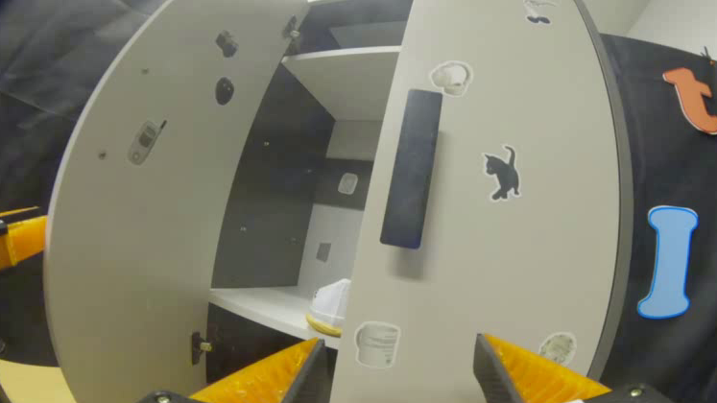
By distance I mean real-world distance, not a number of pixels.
**Question:** Any idea how far the spot at pixel (206, 246) is from the spot at pixel (285, 293)?
**Answer:** About 0.202 m

**Question:** Looking at this photo, what's the depth of the spot at pixel (232, 291)?
**Answer:** About 0.442 m

**Question:** What's the camera depth reading for the spot at pixel (626, 351)?
**Answer:** About 0.408 m

**Question:** What depth does the camera see the spot at pixel (392, 17) at?
**Answer:** About 0.521 m

**Question:** Quick one: depth of the spot at pixel (285, 293)?
**Answer:** About 0.539 m

**Question:** Taking 0.22 m as the threshold, is the spot at pixel (650, 168) beyond it from the camera? Answer yes or no.
**Answer:** Yes

**Question:** I'd like the distance from the camera to the spot at pixel (201, 349).
**Answer:** About 0.367 m

**Question:** Compute the depth of the spot at pixel (206, 246) in camera coordinates.
**Answer:** About 0.399 m

